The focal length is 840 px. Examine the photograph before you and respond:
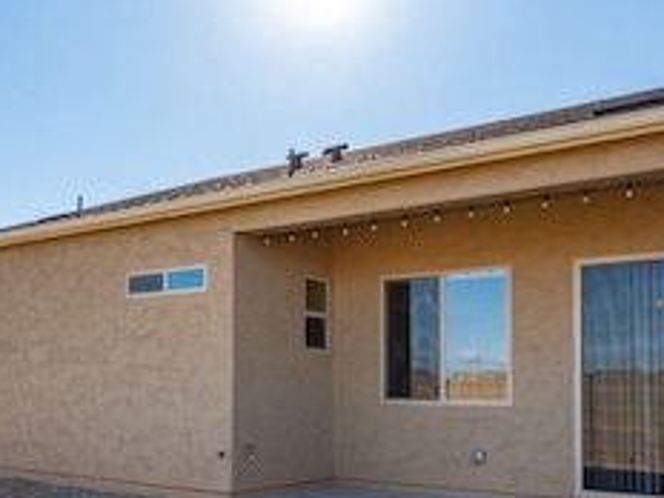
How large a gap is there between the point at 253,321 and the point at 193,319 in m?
0.67

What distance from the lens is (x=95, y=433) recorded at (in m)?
9.80

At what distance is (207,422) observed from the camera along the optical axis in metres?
8.98

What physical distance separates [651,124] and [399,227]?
11.9 feet

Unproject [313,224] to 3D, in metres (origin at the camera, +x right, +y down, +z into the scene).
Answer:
(-0.23, -0.23, 8.88)

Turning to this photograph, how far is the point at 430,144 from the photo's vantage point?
11578 mm

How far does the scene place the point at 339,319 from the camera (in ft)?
34.7

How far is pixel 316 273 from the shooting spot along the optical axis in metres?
10.4

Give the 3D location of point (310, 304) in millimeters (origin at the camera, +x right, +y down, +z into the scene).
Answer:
(-289, 688, 10324)

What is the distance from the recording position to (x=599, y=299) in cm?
928

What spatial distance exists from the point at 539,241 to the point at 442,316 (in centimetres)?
128

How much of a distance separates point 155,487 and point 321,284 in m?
3.20

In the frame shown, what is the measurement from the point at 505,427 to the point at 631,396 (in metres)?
1.25

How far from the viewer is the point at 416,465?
9.90 meters

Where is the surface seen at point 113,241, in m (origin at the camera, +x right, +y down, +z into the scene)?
(-2.67, -0.10, 10.08)

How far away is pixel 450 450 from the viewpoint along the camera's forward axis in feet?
31.9

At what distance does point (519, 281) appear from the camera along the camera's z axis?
9.63m

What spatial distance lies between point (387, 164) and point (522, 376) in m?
2.92
